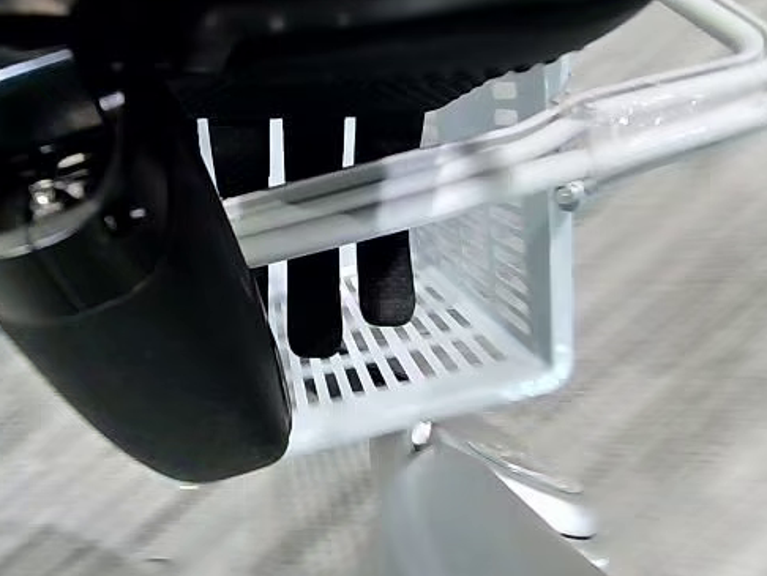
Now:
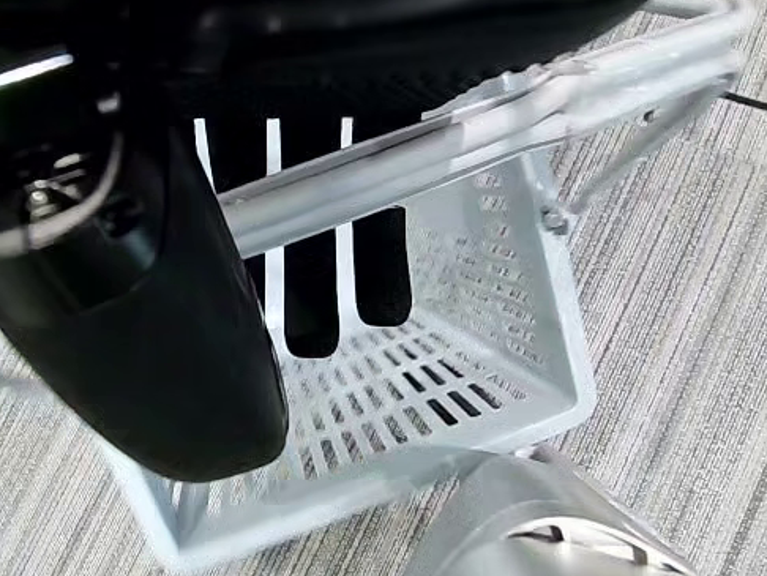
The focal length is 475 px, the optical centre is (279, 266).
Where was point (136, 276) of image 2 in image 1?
on the gripper
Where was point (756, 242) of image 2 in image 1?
out of view
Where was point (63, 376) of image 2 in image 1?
on the gripper
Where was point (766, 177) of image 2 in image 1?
out of view
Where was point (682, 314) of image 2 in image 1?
out of view
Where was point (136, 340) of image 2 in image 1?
on the gripper
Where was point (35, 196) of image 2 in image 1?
on the gripper
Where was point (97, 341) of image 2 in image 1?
on the gripper
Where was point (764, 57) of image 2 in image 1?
out of view
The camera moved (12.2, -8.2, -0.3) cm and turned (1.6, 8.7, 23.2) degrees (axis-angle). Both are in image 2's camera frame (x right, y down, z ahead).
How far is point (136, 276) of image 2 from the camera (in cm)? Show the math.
Same point in image 1: it moves with the camera, so can't triangulate
Estimated depth ≈ 5.5 cm
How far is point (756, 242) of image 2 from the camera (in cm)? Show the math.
Same point in image 1: out of view, so can't triangulate
Estimated depth ≈ 57.2 cm
